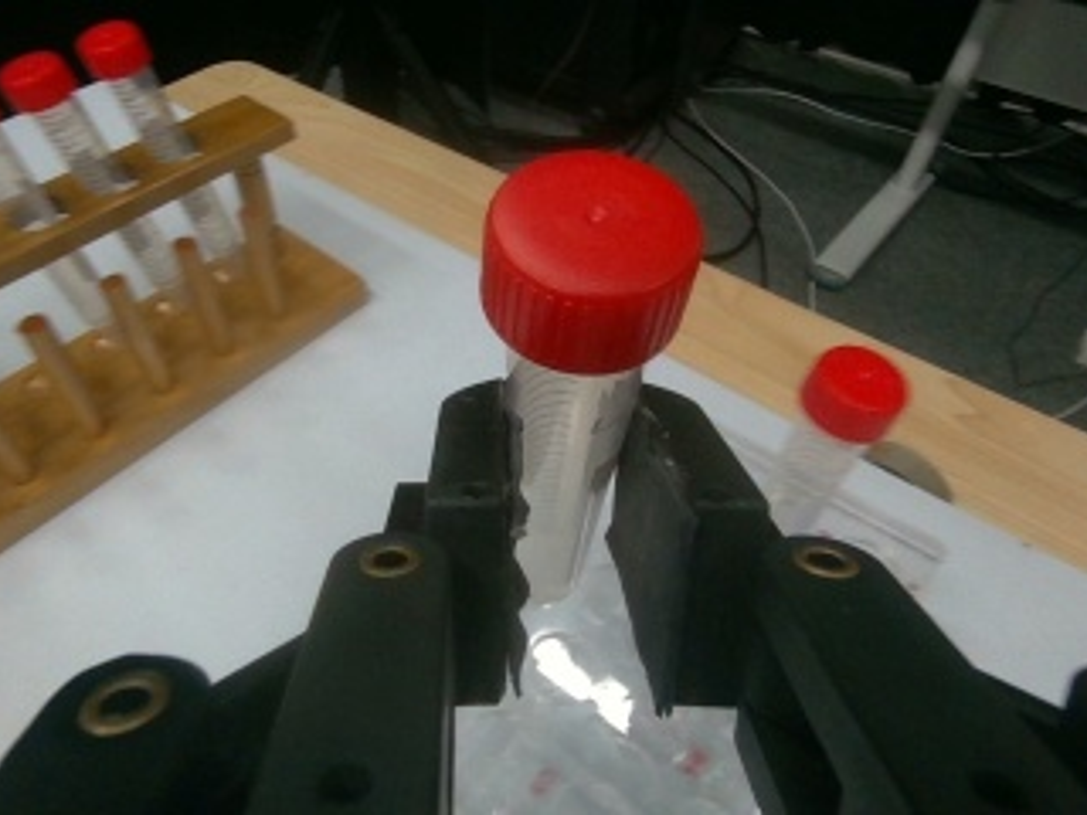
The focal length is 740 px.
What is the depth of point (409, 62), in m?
1.420
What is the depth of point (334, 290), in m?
0.347
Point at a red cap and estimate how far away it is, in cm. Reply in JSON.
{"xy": [596, 232], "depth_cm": 5.5}
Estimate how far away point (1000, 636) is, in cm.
25.5
